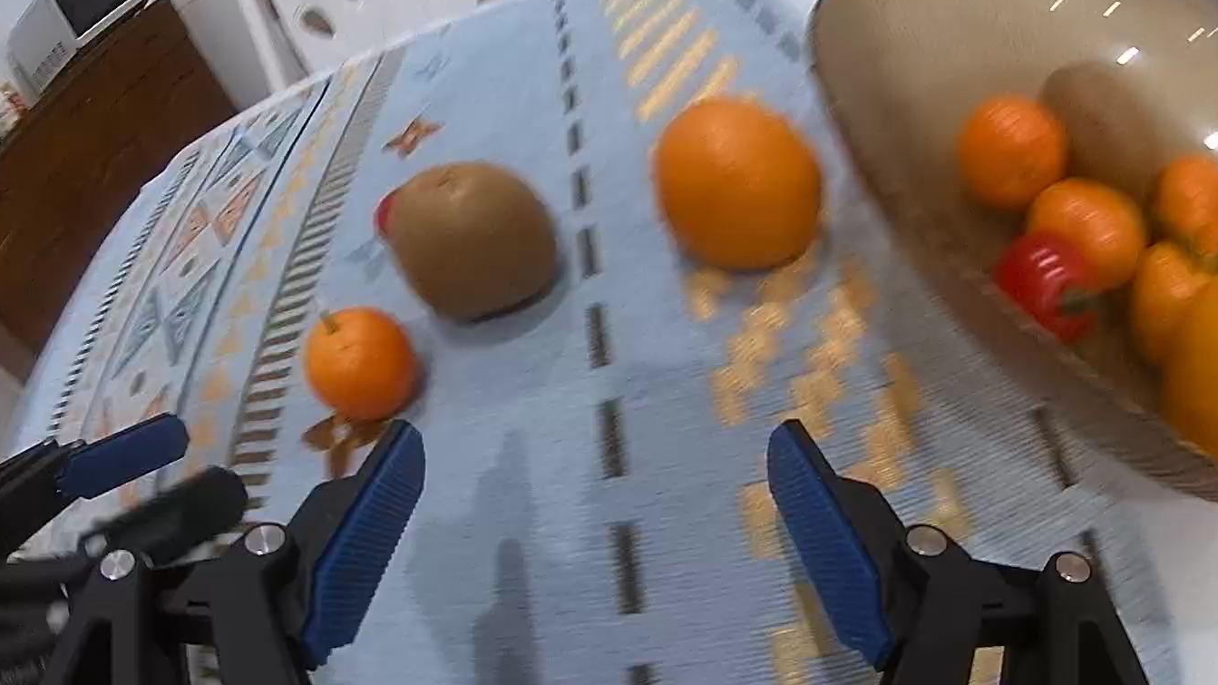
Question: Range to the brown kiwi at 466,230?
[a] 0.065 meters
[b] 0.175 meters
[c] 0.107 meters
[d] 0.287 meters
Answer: b

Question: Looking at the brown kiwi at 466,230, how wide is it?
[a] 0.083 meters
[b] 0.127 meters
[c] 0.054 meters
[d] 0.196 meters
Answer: c

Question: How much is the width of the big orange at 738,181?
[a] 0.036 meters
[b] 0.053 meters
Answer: b

